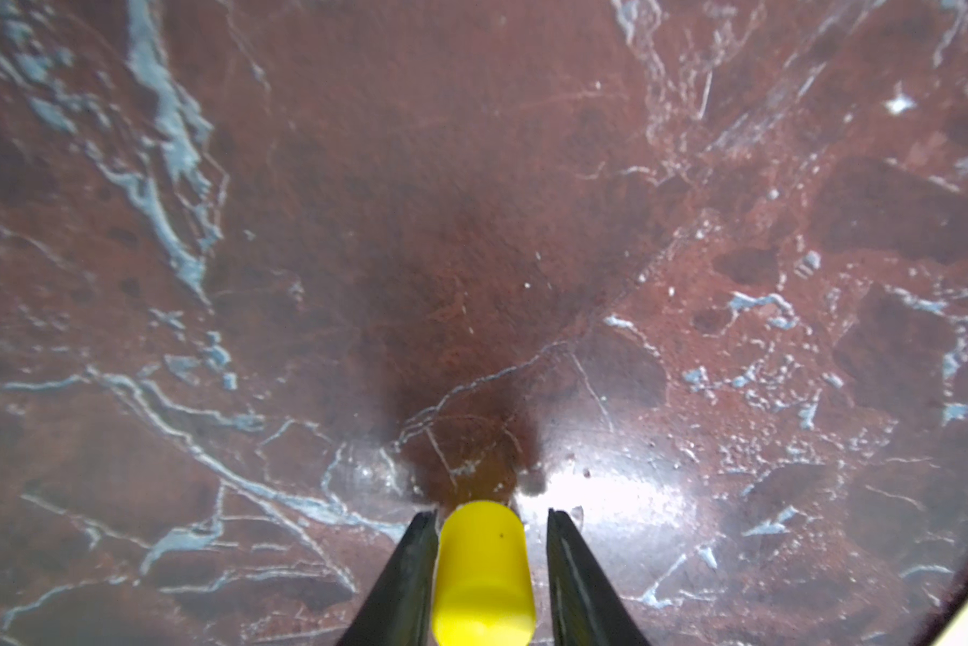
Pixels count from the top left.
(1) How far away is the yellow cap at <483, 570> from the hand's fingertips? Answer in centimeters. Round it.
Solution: ~1 cm
